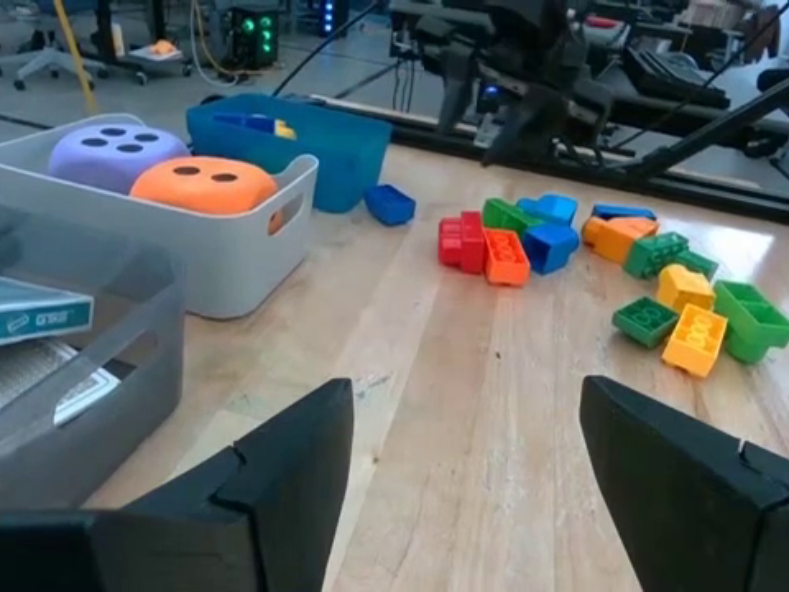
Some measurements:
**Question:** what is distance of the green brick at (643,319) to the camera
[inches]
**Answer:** 16.1 inches

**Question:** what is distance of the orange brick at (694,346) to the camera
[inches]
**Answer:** 15.1 inches

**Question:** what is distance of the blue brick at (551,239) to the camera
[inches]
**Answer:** 18.8 inches

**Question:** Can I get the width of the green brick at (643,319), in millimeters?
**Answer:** 37 millimeters

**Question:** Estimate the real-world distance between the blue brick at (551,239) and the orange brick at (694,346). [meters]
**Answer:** 0.152 meters

